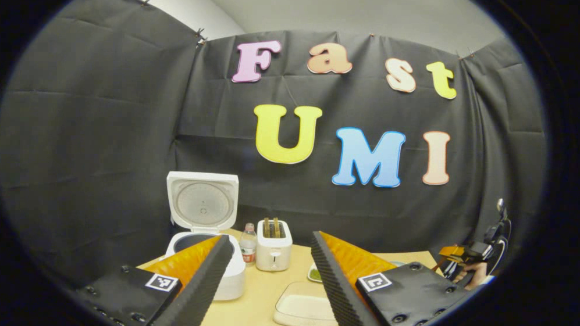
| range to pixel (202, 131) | 1043 mm. |
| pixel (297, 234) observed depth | 1006 mm. |
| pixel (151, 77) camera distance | 748 mm. |
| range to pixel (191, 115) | 1054 mm. |
